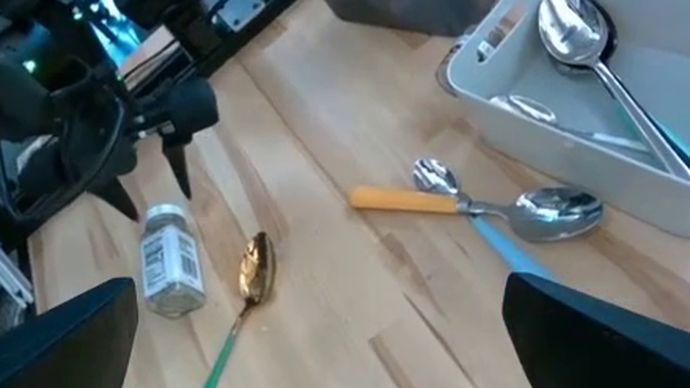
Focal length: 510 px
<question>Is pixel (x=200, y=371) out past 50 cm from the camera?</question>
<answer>No</answer>
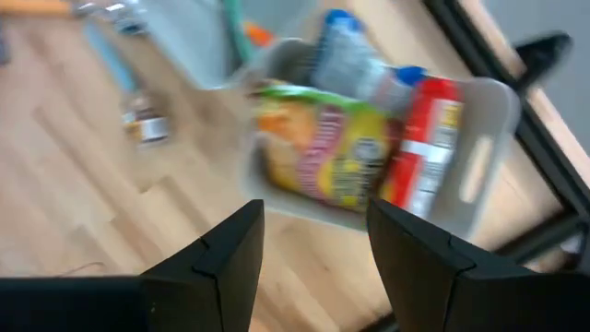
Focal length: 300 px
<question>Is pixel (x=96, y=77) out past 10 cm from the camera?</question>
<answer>Yes</answer>
